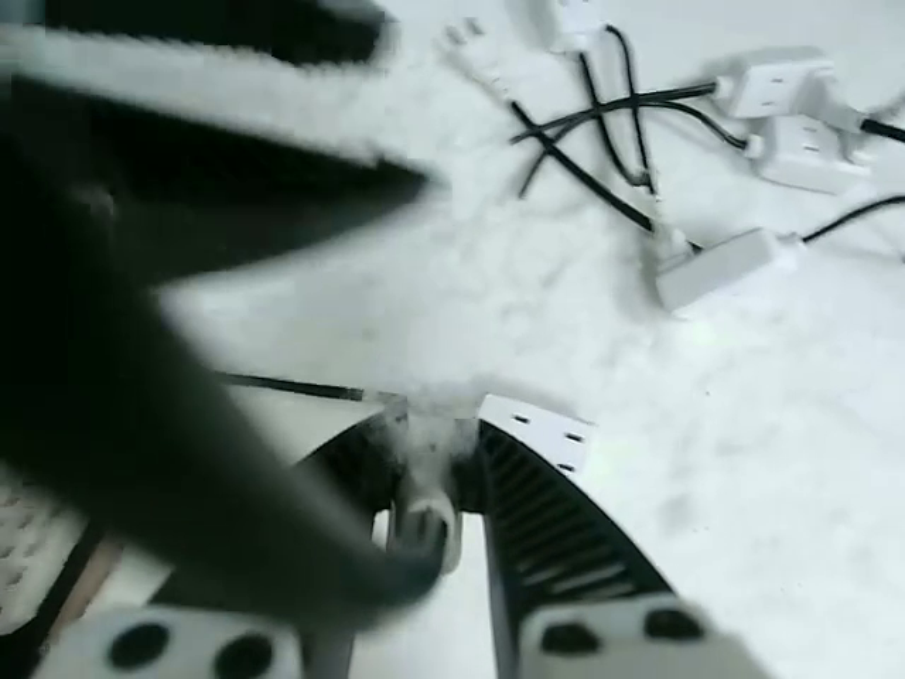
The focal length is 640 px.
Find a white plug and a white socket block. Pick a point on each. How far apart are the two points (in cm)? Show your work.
White plug: pixel (570, 24), depth ≈ 32.4 cm
White socket block: pixel (802, 152), depth ≈ 30.7 cm
Difference across the image ≈ 12.9 cm
Depth difference = 32.4 - 30.7 = 1.7 cm
Total distance = √(difference across the image² + depth difference²) = √(12.9² + 1.7²) = 13.0 cm
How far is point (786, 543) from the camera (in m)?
0.26
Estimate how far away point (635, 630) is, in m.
0.08
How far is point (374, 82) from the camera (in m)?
0.32
